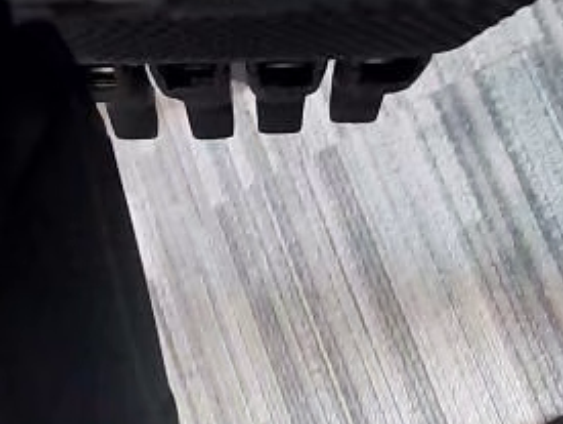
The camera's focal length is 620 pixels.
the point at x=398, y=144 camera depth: 61.4 cm
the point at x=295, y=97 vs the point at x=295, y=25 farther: the point at x=295, y=97
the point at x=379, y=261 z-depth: 61.5 cm
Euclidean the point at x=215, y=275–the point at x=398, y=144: 23.7 cm
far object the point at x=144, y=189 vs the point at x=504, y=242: the point at x=144, y=189
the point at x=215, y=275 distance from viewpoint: 67.8 cm
